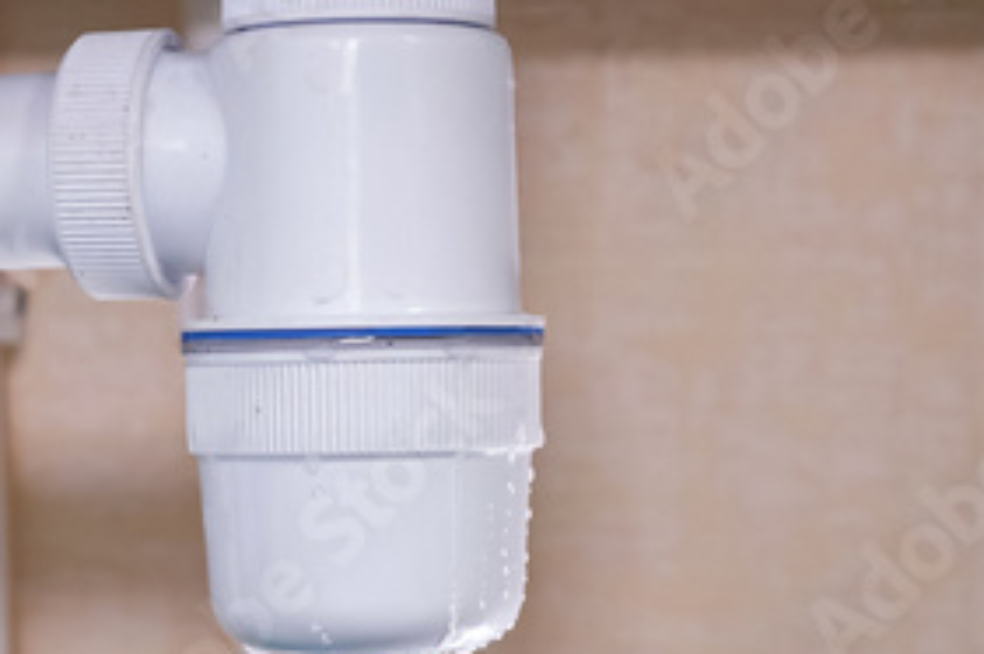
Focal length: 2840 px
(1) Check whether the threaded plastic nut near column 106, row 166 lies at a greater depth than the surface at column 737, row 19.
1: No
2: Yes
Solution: 1
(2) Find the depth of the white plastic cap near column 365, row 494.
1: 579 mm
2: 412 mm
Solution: 1
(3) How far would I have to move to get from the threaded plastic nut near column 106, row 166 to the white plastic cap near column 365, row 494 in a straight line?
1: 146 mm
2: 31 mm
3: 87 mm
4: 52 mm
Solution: 3
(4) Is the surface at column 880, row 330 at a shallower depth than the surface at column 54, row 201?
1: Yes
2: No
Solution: 2
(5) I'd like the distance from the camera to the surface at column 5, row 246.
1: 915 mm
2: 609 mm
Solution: 2
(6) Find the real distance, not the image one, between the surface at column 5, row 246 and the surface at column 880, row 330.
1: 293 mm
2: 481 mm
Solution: 1
